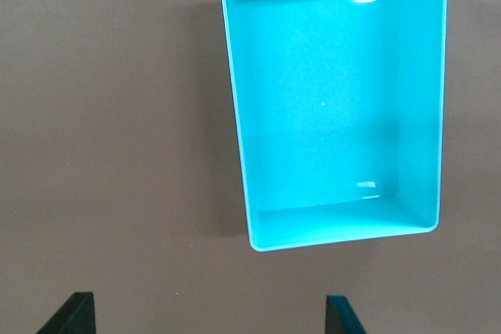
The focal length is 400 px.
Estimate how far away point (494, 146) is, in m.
0.57
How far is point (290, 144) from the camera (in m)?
0.56
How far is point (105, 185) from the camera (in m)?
0.57
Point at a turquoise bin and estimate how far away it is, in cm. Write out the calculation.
Location: (337, 49)
Endpoints: (236, 116), (442, 93)
Span in the image = √((442 - 236)² + (116 - 93)²) = 207 px
Real span ≈ 25.8 cm
Depth = focal length · real span / span in the image = 400 · 25.8 / 207 = 49.9 cm
